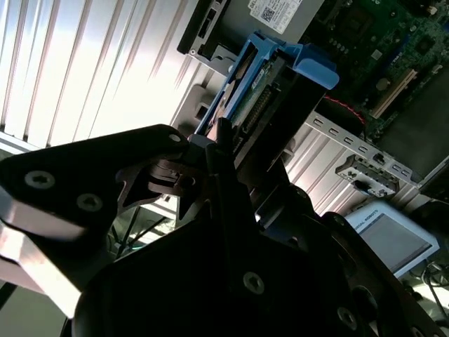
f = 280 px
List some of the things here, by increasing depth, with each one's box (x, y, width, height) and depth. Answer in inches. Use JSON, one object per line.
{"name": "metal bracket", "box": [190, 46, 47, 31], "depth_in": 10.6}
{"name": "metal bracket", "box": [305, 111, 116, 76], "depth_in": 12.6}
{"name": "green motherboard", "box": [301, 0, 148, 143], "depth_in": 16.2}
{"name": "white device with screen", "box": [345, 201, 94, 76], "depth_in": 22.9}

